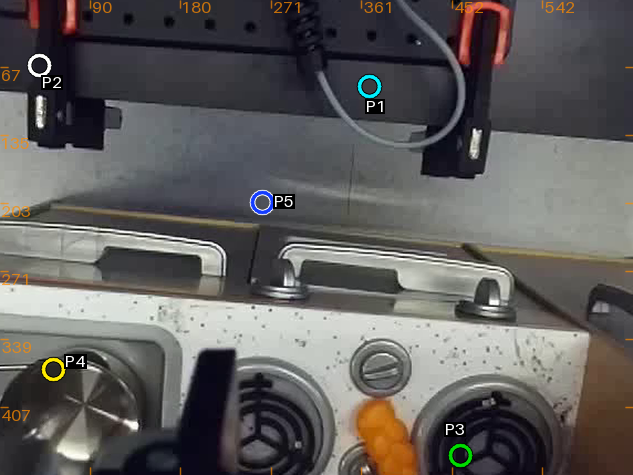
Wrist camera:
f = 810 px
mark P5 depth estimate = 1.299 m
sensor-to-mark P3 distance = 0.697 m
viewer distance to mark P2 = 0.544 m
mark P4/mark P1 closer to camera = mark P1
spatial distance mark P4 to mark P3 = 0.366 m
